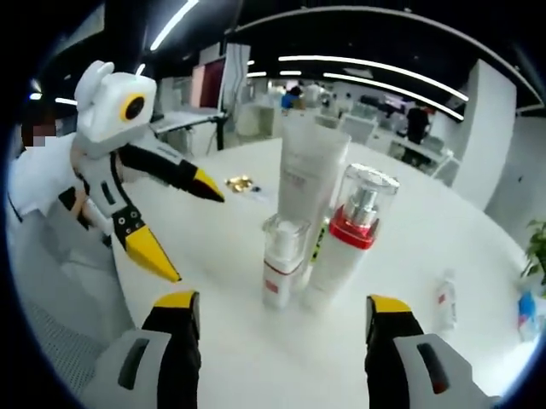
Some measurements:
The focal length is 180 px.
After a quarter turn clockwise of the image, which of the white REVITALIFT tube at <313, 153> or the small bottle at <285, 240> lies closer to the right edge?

the white REVITALIFT tube

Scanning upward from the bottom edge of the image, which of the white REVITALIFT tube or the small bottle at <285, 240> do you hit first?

the small bottle

